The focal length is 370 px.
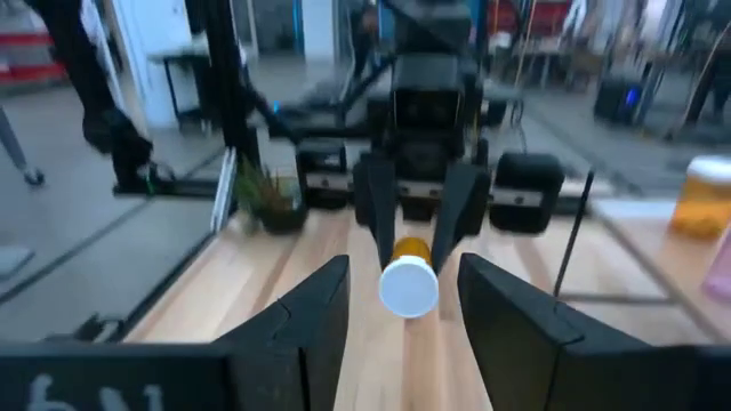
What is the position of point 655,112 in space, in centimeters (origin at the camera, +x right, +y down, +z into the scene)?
(312.8, -105.0, 404.2)

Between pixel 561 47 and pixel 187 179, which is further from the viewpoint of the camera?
pixel 561 47

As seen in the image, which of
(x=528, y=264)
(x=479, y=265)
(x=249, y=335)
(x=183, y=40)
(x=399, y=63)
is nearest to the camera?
(x=249, y=335)

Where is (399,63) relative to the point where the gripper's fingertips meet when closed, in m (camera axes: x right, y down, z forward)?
(0.008, -0.115, 0.138)

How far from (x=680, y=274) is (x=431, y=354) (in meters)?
0.239

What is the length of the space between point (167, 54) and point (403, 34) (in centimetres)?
417.0

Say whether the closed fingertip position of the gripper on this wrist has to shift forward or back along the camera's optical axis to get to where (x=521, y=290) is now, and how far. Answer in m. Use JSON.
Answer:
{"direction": "back", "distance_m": 0.030}

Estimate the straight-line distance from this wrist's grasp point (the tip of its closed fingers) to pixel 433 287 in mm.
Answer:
56

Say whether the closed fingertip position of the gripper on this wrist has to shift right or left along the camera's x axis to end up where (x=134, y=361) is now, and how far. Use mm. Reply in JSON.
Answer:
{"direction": "left", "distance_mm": 33}

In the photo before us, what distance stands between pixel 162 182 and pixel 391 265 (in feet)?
2.495

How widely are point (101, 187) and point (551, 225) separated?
308.2 cm

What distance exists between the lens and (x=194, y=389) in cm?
3.5

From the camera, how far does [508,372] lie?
0.076 metres

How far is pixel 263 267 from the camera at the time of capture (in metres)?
0.546

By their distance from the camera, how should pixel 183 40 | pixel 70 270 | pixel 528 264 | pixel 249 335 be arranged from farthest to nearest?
pixel 183 40 → pixel 70 270 → pixel 528 264 → pixel 249 335

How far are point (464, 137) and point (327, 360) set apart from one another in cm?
22.6

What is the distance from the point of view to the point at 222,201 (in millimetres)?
653

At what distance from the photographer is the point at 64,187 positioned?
2682 mm

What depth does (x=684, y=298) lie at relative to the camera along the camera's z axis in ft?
0.885

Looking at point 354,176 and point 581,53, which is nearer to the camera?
point 354,176

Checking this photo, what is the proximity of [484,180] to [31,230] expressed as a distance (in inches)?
109.72

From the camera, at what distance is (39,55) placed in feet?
13.870

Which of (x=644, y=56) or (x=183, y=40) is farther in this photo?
(x=644, y=56)

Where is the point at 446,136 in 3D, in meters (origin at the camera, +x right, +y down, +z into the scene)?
(0.054, -0.051, 0.266)

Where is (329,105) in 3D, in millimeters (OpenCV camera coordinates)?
(-132, -323, 1174)

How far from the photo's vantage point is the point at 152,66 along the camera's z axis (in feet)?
12.064

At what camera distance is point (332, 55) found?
5161 mm
